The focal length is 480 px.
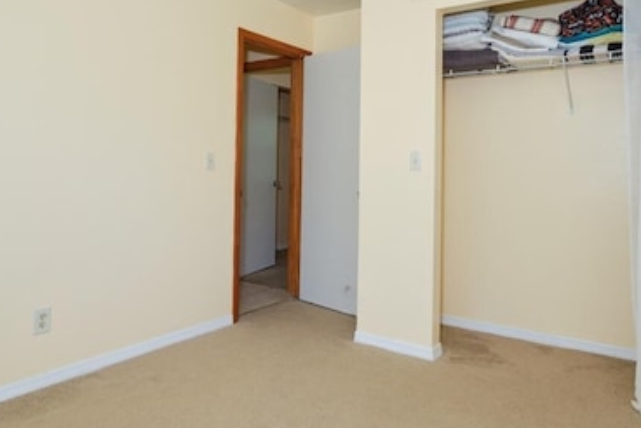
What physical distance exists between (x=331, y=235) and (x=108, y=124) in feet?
6.01

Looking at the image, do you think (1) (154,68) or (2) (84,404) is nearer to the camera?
(2) (84,404)

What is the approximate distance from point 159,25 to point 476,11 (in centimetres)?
201

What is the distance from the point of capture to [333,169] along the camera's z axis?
12.4 ft

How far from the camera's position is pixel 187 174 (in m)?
3.17

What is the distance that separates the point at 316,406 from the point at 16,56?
218 centimetres

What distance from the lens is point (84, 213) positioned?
2650 mm

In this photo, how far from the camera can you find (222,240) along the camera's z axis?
3441 mm

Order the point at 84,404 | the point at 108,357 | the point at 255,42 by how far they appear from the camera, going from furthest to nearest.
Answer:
the point at 255,42
the point at 108,357
the point at 84,404

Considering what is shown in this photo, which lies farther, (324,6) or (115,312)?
(324,6)

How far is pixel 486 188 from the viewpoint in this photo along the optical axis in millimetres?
3342

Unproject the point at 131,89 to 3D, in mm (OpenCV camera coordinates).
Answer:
(-1093, -731, 2790)

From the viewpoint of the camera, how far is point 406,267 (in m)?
2.96

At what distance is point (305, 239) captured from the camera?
3996 mm

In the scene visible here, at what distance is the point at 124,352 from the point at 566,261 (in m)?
2.75

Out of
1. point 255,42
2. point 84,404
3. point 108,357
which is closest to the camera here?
point 84,404

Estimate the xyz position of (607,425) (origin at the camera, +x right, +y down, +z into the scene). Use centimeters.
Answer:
(125, 91, 215)

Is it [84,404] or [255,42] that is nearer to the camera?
[84,404]

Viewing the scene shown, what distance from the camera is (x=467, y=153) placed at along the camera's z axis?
340 centimetres

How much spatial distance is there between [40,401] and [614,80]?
3.55 meters

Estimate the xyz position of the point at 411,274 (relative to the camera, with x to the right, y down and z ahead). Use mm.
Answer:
(556, 353, 2942)

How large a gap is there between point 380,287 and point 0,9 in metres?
2.49

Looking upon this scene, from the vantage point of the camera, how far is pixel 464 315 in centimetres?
351
